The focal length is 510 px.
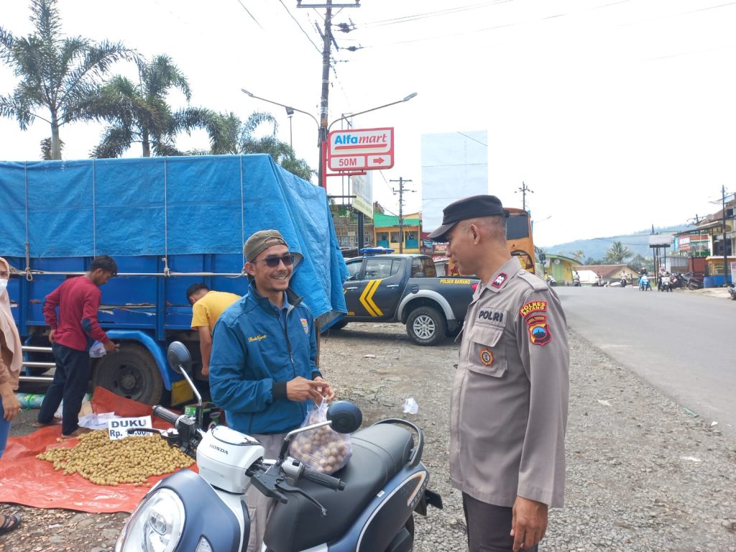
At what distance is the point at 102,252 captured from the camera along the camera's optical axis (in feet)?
17.6

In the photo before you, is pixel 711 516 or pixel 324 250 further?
pixel 324 250

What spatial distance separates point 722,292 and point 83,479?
35.7 m

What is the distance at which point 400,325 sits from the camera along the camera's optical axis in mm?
13648

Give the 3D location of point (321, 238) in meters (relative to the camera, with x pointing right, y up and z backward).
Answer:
(-0.52, 0.42, -5.72)

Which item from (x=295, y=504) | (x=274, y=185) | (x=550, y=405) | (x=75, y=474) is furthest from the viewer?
(x=274, y=185)

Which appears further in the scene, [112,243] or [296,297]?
[112,243]

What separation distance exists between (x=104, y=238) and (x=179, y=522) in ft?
15.2

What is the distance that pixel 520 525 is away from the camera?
1.59m

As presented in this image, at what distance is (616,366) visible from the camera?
321 inches

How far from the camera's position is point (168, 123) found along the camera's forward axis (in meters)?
19.5

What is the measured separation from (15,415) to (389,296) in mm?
7748

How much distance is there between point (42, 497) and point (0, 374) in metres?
1.31

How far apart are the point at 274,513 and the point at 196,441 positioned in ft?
1.30

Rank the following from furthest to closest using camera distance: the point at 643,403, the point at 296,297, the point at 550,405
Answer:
the point at 643,403 > the point at 296,297 > the point at 550,405

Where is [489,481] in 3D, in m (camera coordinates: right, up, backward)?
(0.42, -0.71, -1.75)

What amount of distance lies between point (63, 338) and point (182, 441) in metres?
3.66

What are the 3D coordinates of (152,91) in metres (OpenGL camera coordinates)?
(-8.16, 6.96, -19.19)

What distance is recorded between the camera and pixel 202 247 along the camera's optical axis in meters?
5.22

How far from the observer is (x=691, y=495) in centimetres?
371

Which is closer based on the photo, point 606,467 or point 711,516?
point 711,516

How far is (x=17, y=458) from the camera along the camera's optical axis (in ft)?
14.4

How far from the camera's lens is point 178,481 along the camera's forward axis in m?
1.61
